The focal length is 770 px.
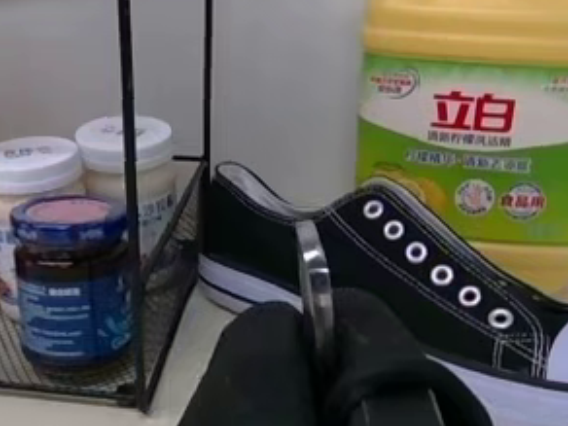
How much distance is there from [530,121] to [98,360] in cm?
27.6

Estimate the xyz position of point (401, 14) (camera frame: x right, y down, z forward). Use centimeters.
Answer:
(6.8, -11.4, 45.8)

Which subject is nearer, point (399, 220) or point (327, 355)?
point (327, 355)

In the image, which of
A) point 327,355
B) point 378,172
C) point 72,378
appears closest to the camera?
point 327,355

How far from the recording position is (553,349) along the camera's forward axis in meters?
0.36

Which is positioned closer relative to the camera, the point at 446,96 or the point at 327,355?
the point at 327,355

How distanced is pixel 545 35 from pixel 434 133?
0.08m

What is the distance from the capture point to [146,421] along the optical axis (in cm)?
37.0

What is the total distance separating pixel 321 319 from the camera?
0.09m

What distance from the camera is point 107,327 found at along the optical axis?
0.39 metres

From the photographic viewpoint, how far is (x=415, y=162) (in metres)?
0.47

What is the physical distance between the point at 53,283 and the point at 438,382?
32.5cm

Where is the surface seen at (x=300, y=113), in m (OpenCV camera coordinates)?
(0.012, -0.072, 0.572)

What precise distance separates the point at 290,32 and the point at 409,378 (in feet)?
1.64

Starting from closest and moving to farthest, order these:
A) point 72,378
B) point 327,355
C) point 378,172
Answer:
point 327,355, point 72,378, point 378,172

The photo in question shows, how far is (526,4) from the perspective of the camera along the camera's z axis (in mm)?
445

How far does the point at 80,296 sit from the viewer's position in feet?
1.23

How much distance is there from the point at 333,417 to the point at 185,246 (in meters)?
0.43

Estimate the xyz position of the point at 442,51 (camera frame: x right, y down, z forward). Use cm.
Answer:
(9.0, -9.2, 45.2)

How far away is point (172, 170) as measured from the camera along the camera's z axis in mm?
465

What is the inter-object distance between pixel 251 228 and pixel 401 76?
4.92 inches

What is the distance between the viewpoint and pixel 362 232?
0.42m

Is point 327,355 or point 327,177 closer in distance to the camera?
point 327,355
